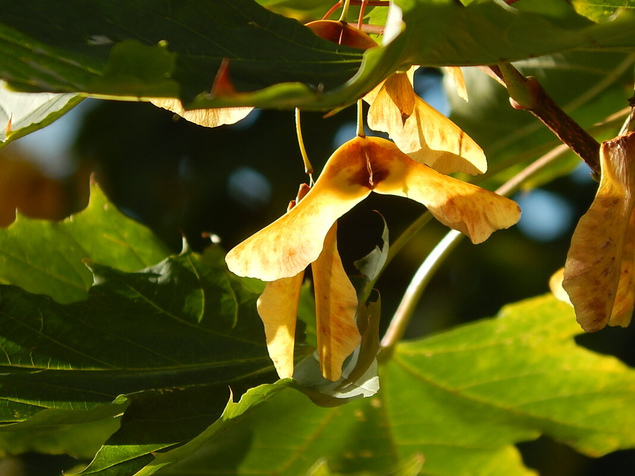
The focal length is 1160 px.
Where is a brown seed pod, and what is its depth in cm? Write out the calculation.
Pixel: (342, 34)
Endpoints: (307, 22), (376, 44)
Size in the image = √((376 - 307)² + (44 - 22)²) = 72 px
True size ≈ 2.2 cm
Distance from the camera = focal length · true size / size in the image = 1160 · 2.2 / 72 = 35.4 cm
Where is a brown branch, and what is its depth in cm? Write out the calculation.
Pixel: (549, 113)
Endpoints: (497, 65), (599, 167)
Size in the image = √((599 - 497)² + (167 - 65)²) = 144 px
True size ≈ 4.1 cm
Distance from the camera = focal length · true size / size in the image = 1160 · 4.1 / 144 = 33.0 cm
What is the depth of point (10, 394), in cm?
37.0
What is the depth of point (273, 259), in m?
0.32
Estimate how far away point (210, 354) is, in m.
0.41
